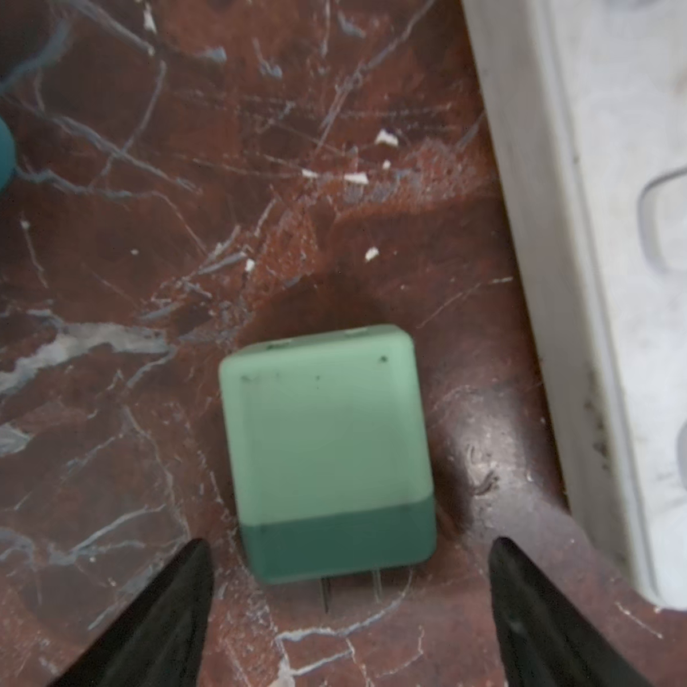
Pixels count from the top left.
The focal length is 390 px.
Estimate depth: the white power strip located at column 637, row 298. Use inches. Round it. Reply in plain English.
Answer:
In this image, the depth of the white power strip located at column 637, row 298 is roughly 3 in.
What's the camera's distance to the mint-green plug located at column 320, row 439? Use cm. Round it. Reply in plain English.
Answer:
The range from the camera to the mint-green plug located at column 320, row 439 is 8 cm.
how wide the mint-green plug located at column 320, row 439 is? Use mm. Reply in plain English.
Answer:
Measured across, the mint-green plug located at column 320, row 439 comes to 42 mm.
